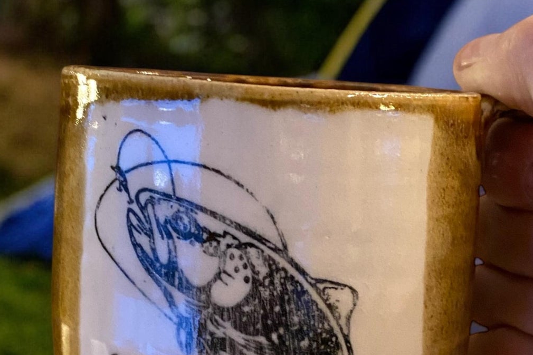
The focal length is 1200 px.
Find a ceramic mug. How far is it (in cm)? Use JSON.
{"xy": [267, 319], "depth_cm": 23.2}
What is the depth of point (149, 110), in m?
0.228
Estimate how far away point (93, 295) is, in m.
0.240
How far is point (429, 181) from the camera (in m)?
0.236
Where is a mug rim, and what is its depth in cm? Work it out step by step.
Location: (254, 90)
Endpoints: (62, 81), (479, 102)
Size in pixels = √((479 - 62)² + (102 - 81)²) = 418 px
True size ≈ 7.9 cm
Distance = focal length · true size / size in pixels = 1200 · 7.9 / 418 = 22.7 cm
